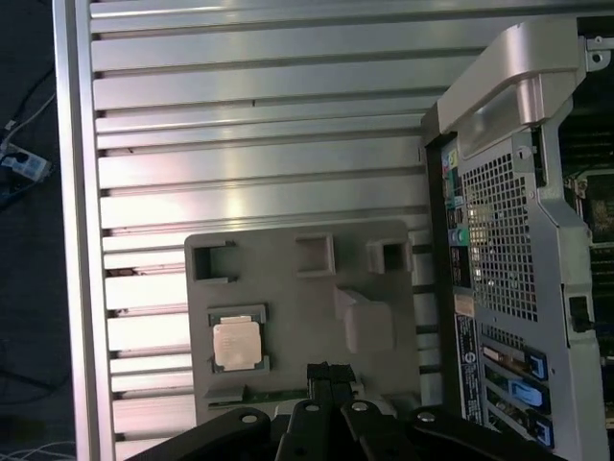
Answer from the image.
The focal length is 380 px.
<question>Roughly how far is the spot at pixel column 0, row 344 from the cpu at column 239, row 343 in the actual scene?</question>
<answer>1224 mm</answer>
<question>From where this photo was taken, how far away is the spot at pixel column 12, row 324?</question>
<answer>1162 mm</answer>
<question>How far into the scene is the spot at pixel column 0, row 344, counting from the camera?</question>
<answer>1160 mm</answer>
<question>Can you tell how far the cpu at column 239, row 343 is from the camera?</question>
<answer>349 mm</answer>
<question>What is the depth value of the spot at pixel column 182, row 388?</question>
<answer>368 mm</answer>
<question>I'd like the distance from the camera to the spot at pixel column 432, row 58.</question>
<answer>384 mm</answer>
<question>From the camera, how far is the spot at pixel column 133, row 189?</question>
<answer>375 mm</answer>
